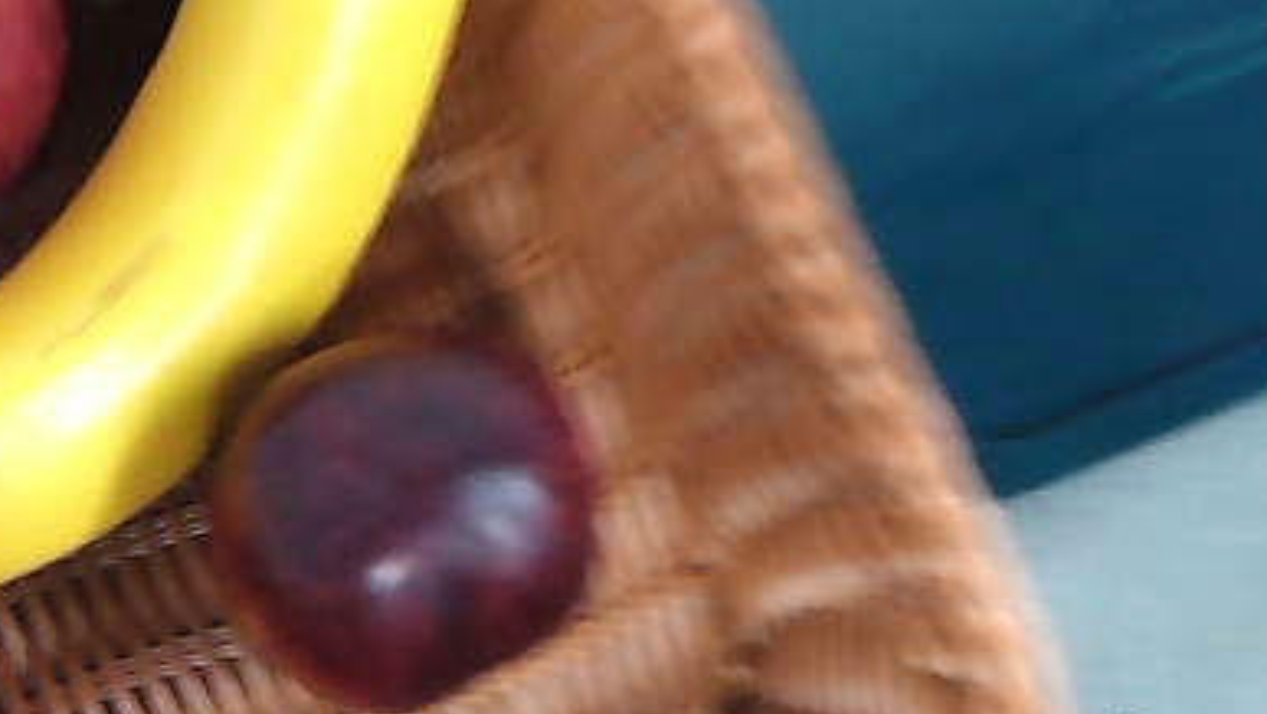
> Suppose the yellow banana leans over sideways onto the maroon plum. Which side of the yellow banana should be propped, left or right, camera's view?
Right
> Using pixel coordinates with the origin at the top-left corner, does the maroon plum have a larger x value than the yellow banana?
Yes
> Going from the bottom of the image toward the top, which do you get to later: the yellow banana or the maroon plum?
The yellow banana
